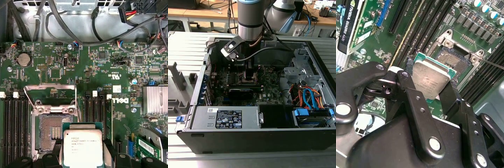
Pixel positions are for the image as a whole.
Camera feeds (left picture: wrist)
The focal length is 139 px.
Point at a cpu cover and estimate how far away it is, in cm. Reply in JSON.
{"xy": [51, 86], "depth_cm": 21.4}
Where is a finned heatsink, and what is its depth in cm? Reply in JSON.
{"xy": [159, 99], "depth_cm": 20.3}
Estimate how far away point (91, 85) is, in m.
0.217
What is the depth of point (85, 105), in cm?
21.1
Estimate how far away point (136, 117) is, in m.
0.215
